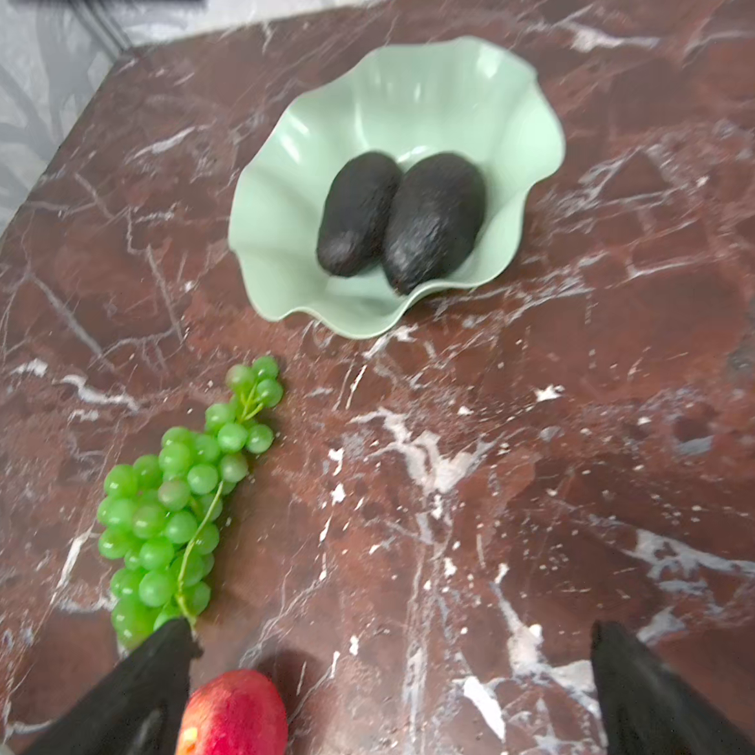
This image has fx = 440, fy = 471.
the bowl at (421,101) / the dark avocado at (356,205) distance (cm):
10.7
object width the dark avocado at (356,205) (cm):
4.7
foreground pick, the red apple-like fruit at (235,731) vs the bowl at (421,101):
red apple-like fruit
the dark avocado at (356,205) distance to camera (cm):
29.8
